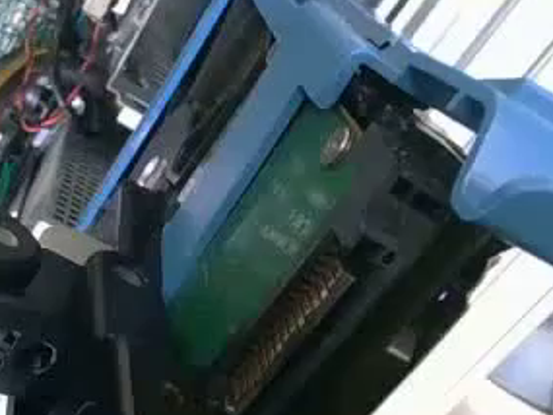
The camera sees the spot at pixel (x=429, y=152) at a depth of 94 millimeters.
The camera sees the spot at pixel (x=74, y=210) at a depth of 331 millimeters.
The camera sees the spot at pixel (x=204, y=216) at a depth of 123 millimeters.
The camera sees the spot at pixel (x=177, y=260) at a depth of 123 millimeters.
